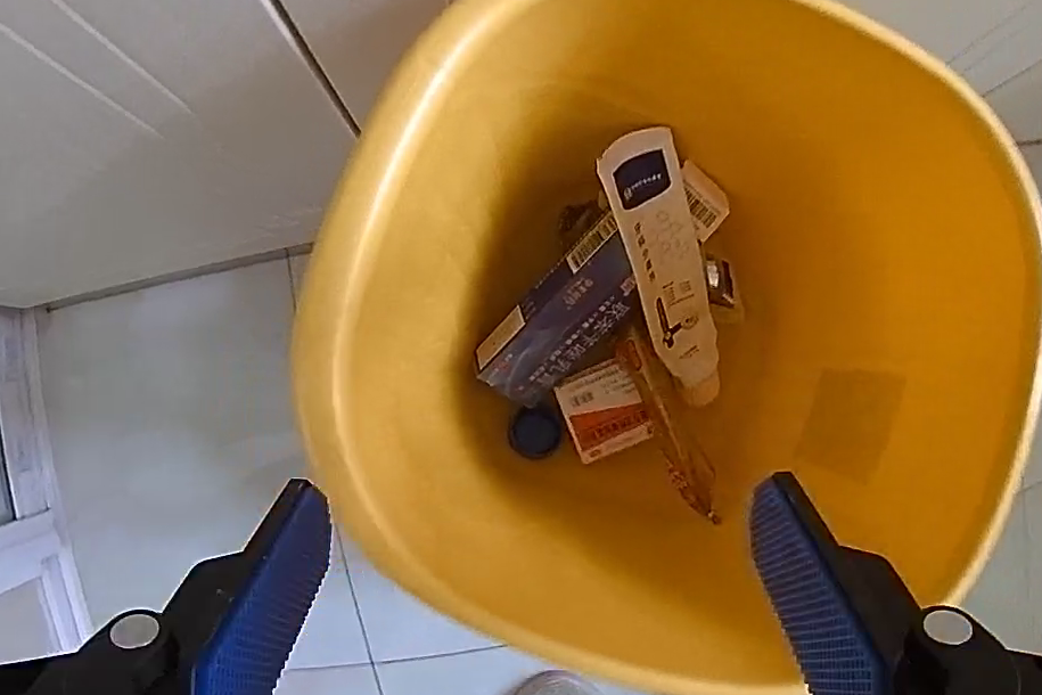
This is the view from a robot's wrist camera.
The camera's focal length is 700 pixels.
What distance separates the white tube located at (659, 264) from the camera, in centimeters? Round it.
34 centimeters

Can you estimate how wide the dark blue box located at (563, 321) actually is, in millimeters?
49 millimeters

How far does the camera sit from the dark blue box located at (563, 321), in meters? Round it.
0.35 meters

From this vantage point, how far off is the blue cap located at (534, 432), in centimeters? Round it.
39 centimeters

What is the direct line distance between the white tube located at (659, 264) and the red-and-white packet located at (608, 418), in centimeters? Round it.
9 centimeters

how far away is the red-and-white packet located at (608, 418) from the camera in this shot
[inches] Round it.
15 inches

